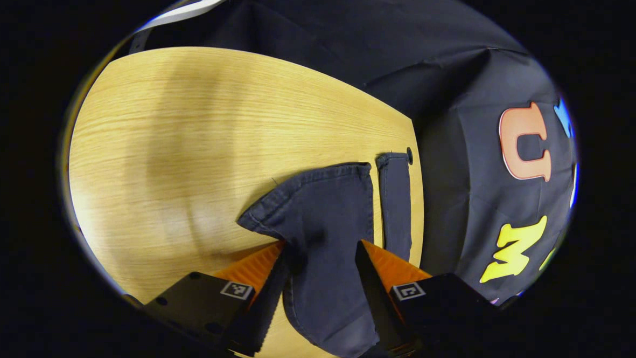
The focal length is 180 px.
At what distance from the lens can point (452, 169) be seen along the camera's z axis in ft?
1.470

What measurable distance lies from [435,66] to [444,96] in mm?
147

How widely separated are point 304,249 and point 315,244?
0.015 m

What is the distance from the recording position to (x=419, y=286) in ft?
0.194

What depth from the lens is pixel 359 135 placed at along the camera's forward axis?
0.824 ft

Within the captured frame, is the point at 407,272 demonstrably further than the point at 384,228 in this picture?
No

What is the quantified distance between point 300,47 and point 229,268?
2.317 ft

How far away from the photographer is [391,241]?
11.19 inches

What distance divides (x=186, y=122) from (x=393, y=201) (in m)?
0.330

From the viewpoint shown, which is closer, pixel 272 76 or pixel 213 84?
pixel 213 84

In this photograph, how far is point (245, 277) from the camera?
7.7 cm

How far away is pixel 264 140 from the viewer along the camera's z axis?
0.143 m

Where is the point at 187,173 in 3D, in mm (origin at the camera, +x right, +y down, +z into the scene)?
(-94, -4, 97)

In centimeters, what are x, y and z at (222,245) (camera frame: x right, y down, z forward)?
(-7.4, 5.8, 10.8)

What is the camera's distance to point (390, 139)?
0.343m

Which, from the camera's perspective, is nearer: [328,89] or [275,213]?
[275,213]

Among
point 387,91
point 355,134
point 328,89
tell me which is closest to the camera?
point 328,89

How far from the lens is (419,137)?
1.706 ft

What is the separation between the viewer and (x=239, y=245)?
118 millimetres

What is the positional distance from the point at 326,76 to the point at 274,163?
0.175 metres

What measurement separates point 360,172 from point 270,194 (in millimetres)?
132

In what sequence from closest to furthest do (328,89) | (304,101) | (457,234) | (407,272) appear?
(407,272), (304,101), (328,89), (457,234)

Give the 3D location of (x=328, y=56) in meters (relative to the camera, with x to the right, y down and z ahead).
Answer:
(0.030, -0.518, 0.487)
